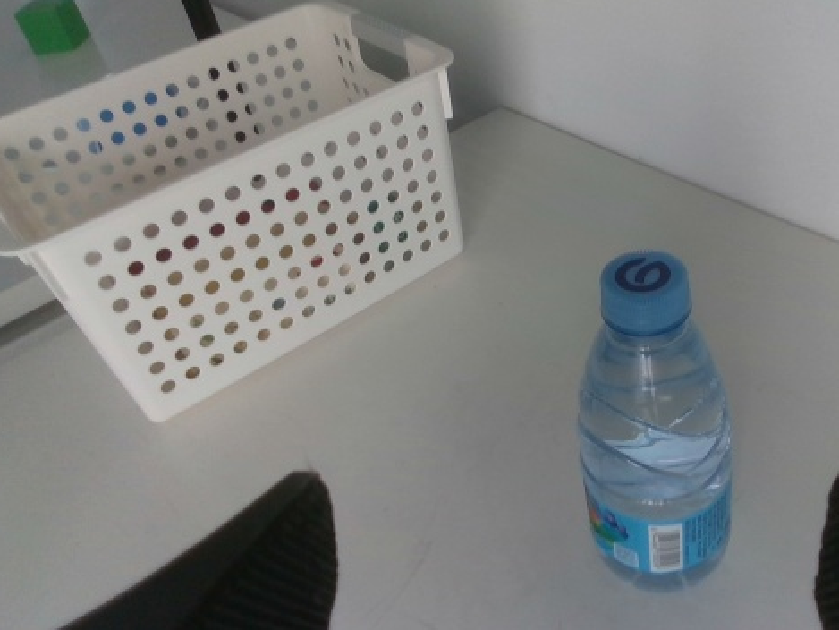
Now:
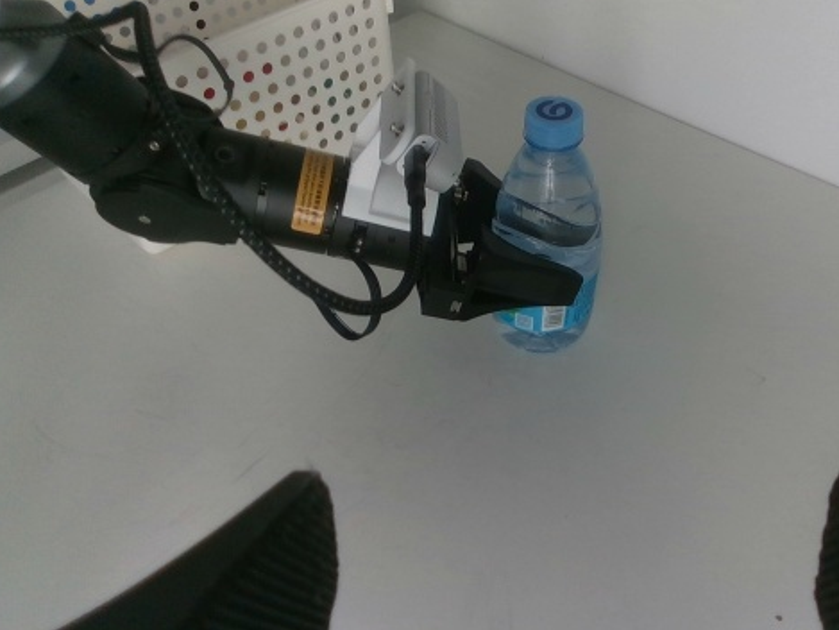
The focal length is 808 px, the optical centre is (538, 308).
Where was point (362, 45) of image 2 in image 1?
[414, 159]
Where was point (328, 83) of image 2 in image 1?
[372, 206]
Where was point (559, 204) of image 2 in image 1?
[661, 404]
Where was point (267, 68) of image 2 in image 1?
[291, 195]
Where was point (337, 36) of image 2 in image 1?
[382, 150]
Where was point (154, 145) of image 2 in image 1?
moved
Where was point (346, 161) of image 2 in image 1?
moved
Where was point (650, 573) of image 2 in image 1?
out of view
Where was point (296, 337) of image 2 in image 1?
hidden
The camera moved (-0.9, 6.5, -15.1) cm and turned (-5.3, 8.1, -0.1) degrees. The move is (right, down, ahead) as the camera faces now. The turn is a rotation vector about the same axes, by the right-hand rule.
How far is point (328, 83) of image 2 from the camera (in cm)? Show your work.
In image 1: (372, 206)
Lens distortion: small
Without the rotation = (372, 206) rotated by (5.3, -8.1, 0.1) degrees = (245, 123)
Disparity in x = 245 - 328 = -83 px
Pixels from centre = 245 - 538 = -293 px
Depth = (focal length · move right - pixels from centre · move ahead) / disparity = (808 · (-0.9) - (-293) · (-15.1)) / (-83) = (-727.2 - 4424.3) / (-83) = -5151.5 / (-83) = 62.1 cm
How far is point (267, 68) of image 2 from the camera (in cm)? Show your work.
In image 1: (291, 195)
Lens distortion: small
Without the rotation = (291, 195) rotated by (5.3, -8.1, 0.1) degrees = (154, 108)
Disparity in x = 154 - 267 = -113 px
Pixels from centre = 154 - 538 = -384 px
Depth = (focal length · move right - pixels from centre · move ahead) / disparity = (808 · (-0.9) - (-384) · (-15.1)) / (-113) = (-727.2 - 5798.4) / (-113) = -6525.6 / (-113) = 57.7 cm
